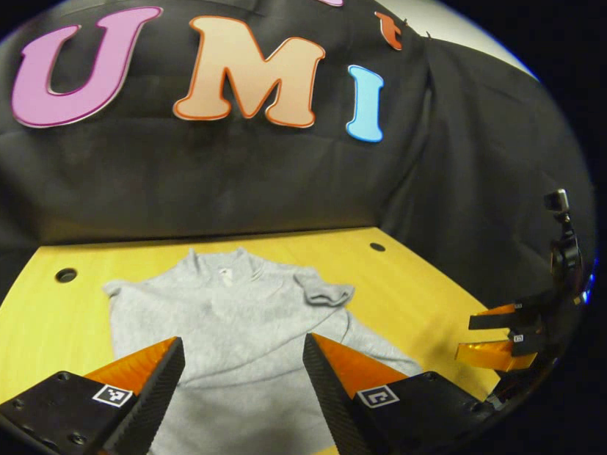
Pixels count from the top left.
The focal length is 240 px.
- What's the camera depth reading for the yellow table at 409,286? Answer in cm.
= 51.8
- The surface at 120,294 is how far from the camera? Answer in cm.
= 25.3
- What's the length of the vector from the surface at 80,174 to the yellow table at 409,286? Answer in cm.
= 77.0
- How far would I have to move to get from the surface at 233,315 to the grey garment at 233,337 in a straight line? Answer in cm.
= 4.9
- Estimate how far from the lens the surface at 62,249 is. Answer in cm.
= 31.8
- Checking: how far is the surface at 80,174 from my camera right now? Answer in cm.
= 28.5
